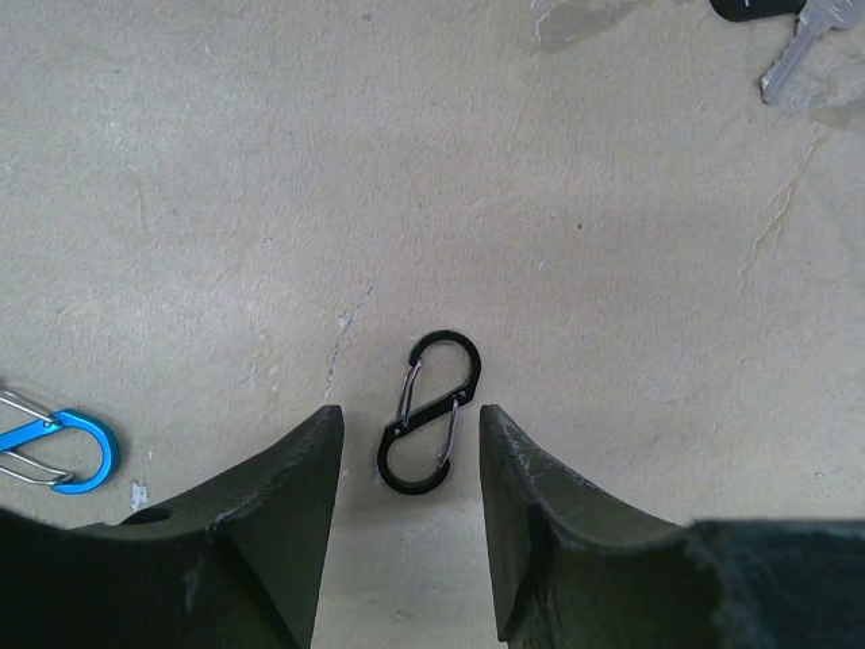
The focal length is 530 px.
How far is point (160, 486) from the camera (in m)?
0.15
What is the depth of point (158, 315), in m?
0.15
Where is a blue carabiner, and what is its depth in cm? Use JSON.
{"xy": [68, 418], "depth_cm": 14.4}
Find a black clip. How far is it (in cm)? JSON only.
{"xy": [410, 419], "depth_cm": 16.1}
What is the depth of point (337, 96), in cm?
15.5
